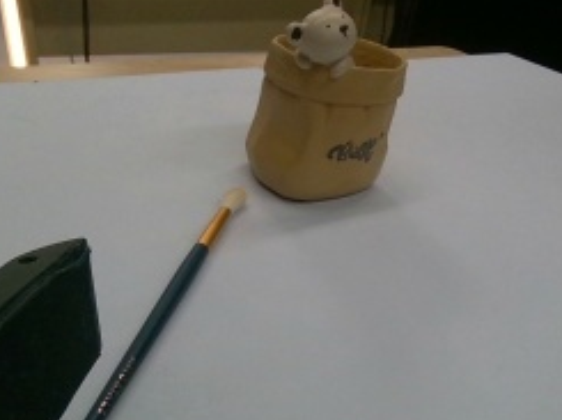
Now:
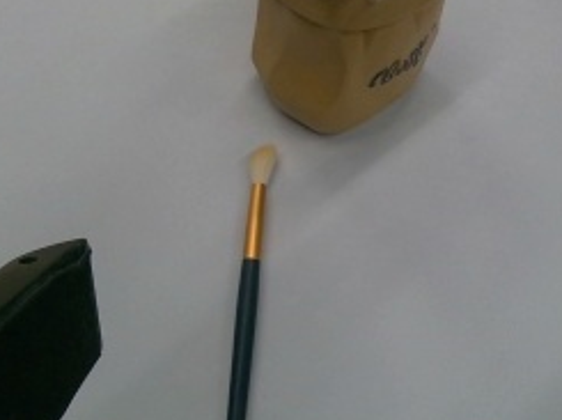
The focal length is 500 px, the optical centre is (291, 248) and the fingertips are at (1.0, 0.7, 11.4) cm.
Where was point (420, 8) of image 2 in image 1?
[370, 102]
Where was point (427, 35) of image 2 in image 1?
[377, 139]
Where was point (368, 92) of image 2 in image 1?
[326, 162]
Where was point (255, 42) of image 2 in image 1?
[249, 132]
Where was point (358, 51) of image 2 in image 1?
[321, 120]
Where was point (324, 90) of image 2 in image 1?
[291, 150]
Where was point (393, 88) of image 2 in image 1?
[347, 172]
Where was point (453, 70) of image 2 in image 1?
[398, 189]
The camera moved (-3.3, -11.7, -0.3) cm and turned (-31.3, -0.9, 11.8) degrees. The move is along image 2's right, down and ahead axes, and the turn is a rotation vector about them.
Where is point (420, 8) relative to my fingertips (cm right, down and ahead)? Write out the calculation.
In image 1: (370, 102)
Lens distortion: small
With the camera's turn undone = (370, 102) rotated by (31.3, 0.9, -11.8) degrees = (332, -322)
Shift in y = -322 − 8 = -330 px
Pixels from centre = -322 − 248 = -570 px
Depth = (focal length × move down − pixels from centre × move ahead) ÷ shift = (500 × (-11.7) − (-570) × (-0.3)) ÷ (-330) = (-5850 − 171) ÷ (-330) = -6021 ÷ (-330) = 18.2 cm
Right of the camera = (x − centre x) × depth ÷ focal length = (420 − 291) × 18.2 ÷ 500 = 4.7 cm
Down from the camera = (y − centre y) × depth ÷ focal length = (8 − 248) × 18.2 ÷ 500 = -8.7 cm
From the fingertips = (right, down, depth) − fingertips = (4.7, -8.7, 18.2) − (1.0, 0.7, 11.4) = (3.7, -9.4, 6.8) cm
Between the fingers? no
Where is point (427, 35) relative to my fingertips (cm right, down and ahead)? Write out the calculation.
In image 1: (377, 139)
Lens distortion: small
With the camera's turn undone = (377, 139) rotated by (31.3, 0.9, -11.8) degrees = (349, -253)
Shift in y = -253 − 35 = -288 px
Pixels from centre = -253 − 248 = -501 px
Depth = (focal length × move down − pixels from centre × move ahead) ÷ shift = (500 × (-11.7) − (-501) × (-0.3)) ÷ (-288) = (-5850 − 150.3) ÷ (-288) = -6000.3 ÷ (-288) = 20.8 cm
Right of the camera = (x − centre x) × depth ÷ focal length = (427 − 291) × 20.8 ÷ 500 = 5.7 cm
Down from the camera = (y − centre y) × depth ÷ focal length = (35 − 248) × 20.8 ÷ 500 = -8.9 cm
From the fingertips = (right, down, depth) − fingertips = (5.7, -8.9, 20.8) − (1.0, 0.7, 11.4) = (4.7, -9.6, 9.4) cm
Between the fingers? no
